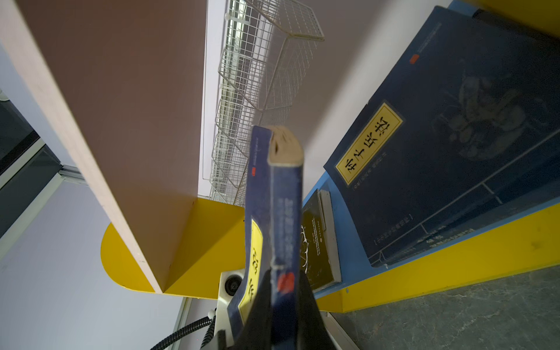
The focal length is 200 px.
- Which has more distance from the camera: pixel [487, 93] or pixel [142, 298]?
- Pixel [142, 298].
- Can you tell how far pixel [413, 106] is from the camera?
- 173 mm or so.
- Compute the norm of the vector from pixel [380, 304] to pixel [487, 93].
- roughly 374 mm
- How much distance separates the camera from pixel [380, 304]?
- 367 mm from the camera.
